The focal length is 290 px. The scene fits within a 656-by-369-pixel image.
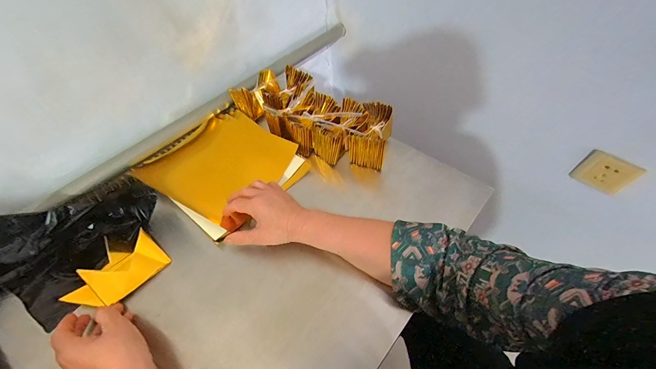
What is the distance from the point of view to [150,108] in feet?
1.883

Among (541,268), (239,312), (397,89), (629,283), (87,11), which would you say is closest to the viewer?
(629,283)

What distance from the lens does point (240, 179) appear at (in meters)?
0.586

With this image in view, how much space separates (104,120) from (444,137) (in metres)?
0.839

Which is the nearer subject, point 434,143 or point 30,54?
point 30,54

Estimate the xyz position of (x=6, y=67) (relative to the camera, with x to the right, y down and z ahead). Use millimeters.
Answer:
(-451, -164, 401)

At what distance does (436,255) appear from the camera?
356 millimetres

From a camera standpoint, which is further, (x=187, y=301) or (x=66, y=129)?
(x=66, y=129)

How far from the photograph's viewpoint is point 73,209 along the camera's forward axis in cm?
45.7

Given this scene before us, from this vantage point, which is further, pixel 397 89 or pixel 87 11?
pixel 397 89

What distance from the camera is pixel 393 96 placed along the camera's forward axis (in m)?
0.902

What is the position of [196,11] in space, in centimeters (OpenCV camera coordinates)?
(-25.5, -33.5, 55.4)

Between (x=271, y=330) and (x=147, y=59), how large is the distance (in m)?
0.526

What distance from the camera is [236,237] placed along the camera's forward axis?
17.17 inches

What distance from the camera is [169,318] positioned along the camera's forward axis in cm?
41.2

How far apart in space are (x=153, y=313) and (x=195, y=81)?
451 mm

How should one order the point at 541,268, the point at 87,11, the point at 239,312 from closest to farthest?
1. the point at 541,268
2. the point at 239,312
3. the point at 87,11

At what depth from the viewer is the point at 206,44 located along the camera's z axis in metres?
0.596

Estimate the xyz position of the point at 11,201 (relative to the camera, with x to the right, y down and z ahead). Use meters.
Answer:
(-0.525, 0.028, 0.475)

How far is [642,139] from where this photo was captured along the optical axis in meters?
0.496

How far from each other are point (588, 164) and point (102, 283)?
913mm

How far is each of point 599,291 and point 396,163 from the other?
34.4 cm

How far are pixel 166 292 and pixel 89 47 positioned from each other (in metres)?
0.417
